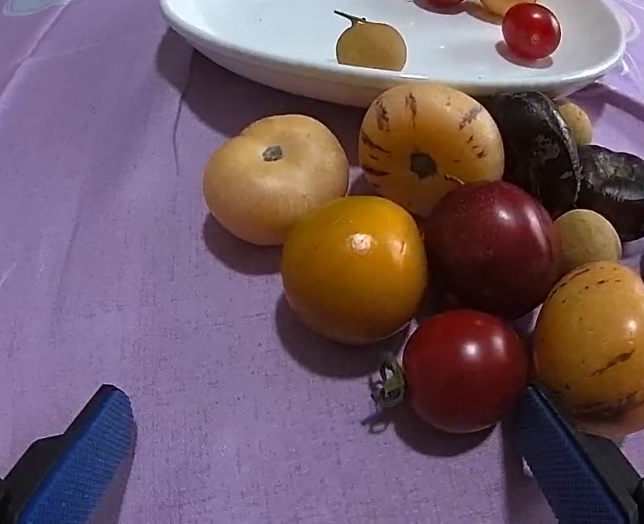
Input: Length of the straight line joining the speckled orange fruit seen at <604, 350> and the red tomato seen at <463, 370>? (in mm)
Output: 33
Input: What's the range from the camera to the point at <289, 132>? (in mm)
Output: 146
Input: Give an estimate of the distance between the point at <333, 414> and the point at <289, 132>. (in mm)
Output: 85
Input: which one is more distant the point at <579, 382> or the point at <138, 279>
Output: point at <138, 279>
Input: The red tomato seen at <463, 370> is how far from the camera? (in mm)
Output: 100
Input: I'm trying to figure out if the point at <621, 455> or the point at <431, 411> is closer to the camera. Which?
Output: point at <621, 455>
